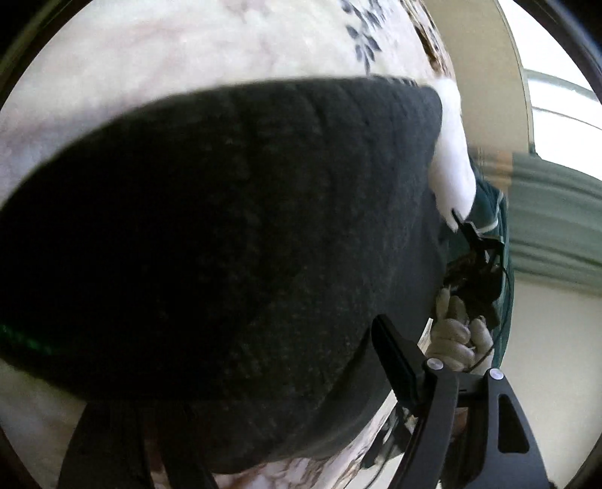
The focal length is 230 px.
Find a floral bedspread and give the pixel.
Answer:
[211,41]

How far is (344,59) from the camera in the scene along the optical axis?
0.109 metres

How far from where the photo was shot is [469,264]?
0.640 feet

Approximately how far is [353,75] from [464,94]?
1245mm

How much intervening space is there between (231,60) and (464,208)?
1.251 feet

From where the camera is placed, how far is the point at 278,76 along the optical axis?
0.078 meters

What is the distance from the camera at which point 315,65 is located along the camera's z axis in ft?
0.302

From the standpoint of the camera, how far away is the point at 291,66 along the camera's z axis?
81mm

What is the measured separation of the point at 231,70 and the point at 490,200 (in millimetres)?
690

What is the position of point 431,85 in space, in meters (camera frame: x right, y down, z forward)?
(0.171, -0.216, 0.199)

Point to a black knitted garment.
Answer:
[233,240]

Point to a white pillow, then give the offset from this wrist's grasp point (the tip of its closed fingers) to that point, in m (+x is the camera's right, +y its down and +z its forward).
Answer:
(453,165), offset (0.229, -0.163, 0.134)

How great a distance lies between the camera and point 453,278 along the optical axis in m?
0.211

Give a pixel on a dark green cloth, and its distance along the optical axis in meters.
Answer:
[489, 210], 0.438 meters

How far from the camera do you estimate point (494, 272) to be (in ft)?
0.543

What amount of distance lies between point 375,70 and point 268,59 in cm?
12.9

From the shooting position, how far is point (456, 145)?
0.865 ft

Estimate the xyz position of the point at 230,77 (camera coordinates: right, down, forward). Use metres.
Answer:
(-0.025, -0.064, 0.064)
